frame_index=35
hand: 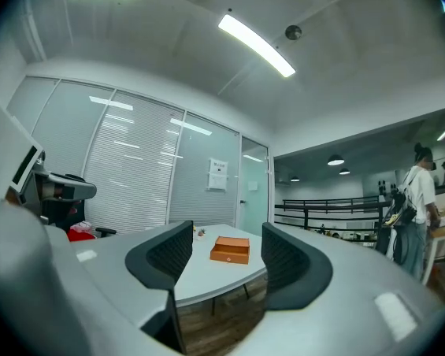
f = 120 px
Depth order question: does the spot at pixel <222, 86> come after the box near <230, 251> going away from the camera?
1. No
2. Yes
2.

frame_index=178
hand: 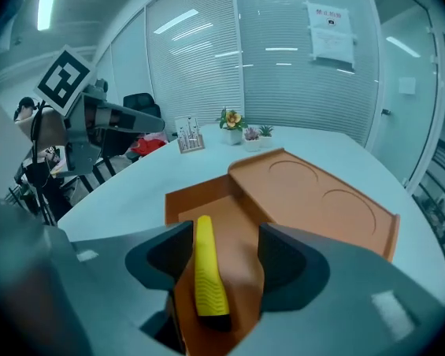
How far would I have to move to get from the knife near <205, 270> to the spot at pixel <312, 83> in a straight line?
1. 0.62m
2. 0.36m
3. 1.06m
3.

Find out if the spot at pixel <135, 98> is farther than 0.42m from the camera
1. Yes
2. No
1.

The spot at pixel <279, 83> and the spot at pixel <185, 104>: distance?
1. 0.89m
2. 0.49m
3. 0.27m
1.

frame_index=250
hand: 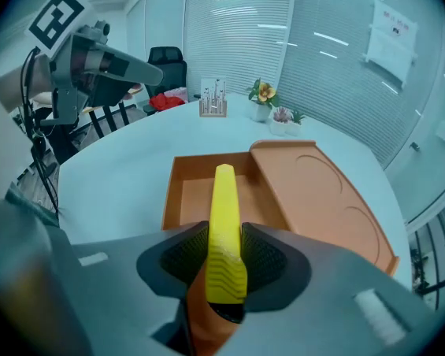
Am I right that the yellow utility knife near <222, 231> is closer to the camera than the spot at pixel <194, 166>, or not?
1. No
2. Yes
2.

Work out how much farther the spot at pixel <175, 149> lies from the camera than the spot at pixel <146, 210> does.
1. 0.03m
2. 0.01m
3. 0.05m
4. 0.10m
4.

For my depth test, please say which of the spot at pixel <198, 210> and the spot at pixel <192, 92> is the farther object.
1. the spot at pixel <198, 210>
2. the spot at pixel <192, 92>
2.

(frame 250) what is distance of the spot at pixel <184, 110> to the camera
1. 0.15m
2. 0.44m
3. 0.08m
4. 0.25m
2.

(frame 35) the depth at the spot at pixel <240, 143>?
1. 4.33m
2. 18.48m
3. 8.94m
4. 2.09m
4.

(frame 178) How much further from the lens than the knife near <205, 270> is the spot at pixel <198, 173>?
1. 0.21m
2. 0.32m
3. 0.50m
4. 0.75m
1.

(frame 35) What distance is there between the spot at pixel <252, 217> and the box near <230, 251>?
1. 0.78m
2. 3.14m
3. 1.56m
3.

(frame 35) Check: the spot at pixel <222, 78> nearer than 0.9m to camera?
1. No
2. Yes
1.

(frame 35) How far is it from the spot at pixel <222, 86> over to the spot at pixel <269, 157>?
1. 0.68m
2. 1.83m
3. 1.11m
2.

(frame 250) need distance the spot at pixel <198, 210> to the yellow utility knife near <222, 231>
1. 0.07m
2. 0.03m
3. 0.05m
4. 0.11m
1.

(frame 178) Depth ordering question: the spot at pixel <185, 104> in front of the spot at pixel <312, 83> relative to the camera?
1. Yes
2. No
2.

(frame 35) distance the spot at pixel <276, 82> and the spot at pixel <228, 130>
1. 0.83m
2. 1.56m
2.

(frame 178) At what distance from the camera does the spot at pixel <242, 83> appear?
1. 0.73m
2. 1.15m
1.

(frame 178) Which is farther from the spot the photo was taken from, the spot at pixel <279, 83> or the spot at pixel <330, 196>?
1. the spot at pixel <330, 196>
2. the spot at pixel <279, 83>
2.

